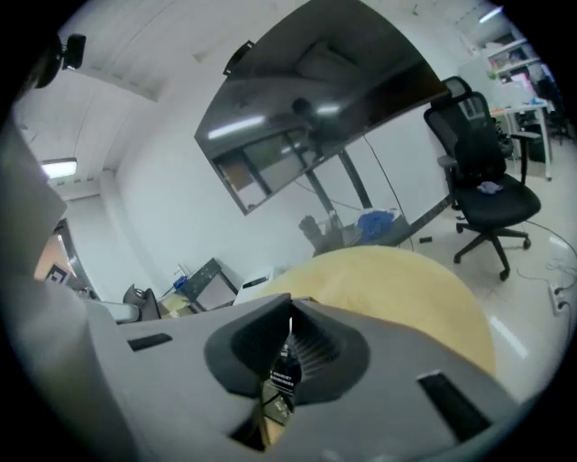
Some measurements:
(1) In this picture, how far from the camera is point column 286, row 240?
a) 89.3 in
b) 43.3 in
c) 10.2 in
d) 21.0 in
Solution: b
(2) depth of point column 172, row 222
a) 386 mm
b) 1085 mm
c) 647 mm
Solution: b
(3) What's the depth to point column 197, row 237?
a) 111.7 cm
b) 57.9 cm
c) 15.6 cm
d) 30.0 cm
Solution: a
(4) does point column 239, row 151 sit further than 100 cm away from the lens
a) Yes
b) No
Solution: b
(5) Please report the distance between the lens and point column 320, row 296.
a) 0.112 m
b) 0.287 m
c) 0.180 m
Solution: b
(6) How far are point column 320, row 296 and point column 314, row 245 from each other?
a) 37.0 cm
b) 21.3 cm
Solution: a
